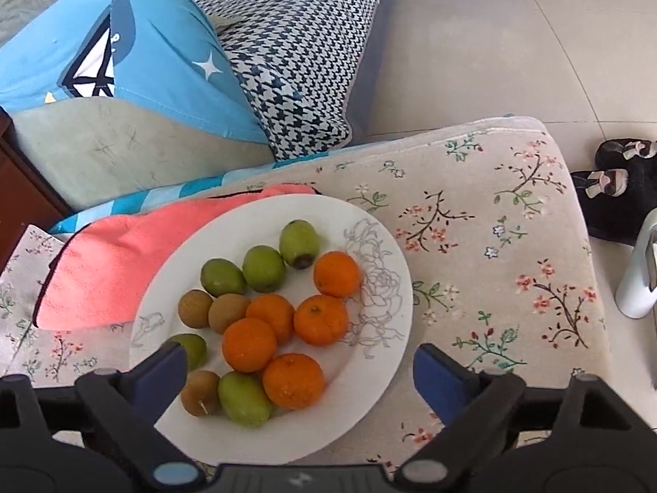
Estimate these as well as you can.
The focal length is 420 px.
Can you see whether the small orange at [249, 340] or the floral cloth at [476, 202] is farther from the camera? the floral cloth
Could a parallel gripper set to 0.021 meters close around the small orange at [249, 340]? nope
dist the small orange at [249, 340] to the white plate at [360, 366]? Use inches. around 2.6 inches
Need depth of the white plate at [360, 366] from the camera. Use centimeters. around 23.5 centimeters
